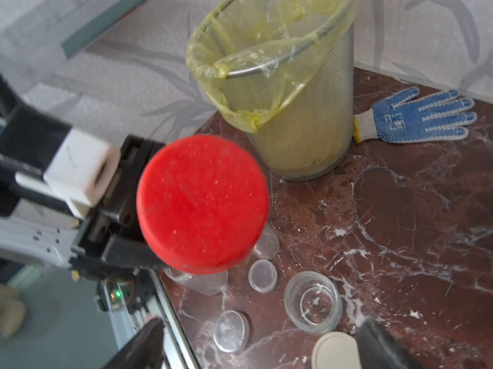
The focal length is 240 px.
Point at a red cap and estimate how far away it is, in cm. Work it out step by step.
Pixel: (202, 191)
Edge pixels: (141, 177), (261, 231)
Apparent size = sqrt((261 - 141)^2 + (231 - 177)^2) = 132 px
Physical size ≈ 6.1 cm
Depth = focal length * physical size / apparent size = 240 * 6.1 / 132 = 11.1 cm
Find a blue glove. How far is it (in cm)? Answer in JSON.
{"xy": [429, 118], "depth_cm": 48.4}
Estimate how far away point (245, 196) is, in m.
0.115
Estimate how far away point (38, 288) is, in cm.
68.5
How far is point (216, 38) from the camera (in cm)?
42.9
